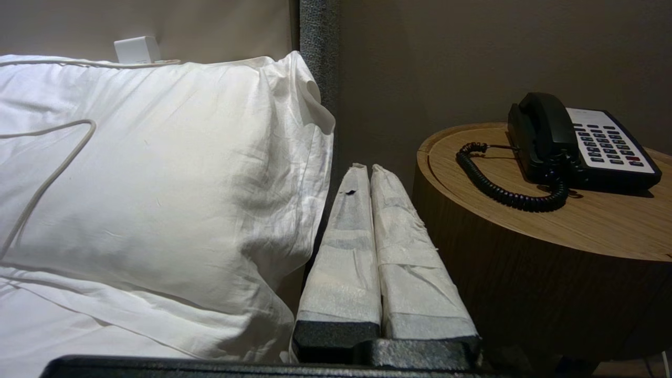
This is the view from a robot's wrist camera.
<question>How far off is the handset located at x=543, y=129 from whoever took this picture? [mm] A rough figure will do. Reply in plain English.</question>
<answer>Roughly 476 mm.</answer>
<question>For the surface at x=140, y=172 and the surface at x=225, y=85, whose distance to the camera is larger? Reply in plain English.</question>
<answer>The surface at x=225, y=85, it's more distant.</answer>
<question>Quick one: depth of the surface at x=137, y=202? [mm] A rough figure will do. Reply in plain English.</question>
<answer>Close to 302 mm.</answer>
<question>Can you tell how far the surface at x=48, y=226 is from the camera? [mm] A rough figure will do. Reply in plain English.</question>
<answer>295 mm from the camera.</answer>
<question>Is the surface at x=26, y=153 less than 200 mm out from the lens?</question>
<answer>no</answer>
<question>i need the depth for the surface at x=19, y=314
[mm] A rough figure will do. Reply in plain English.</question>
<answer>I'd estimate 274 mm.</answer>
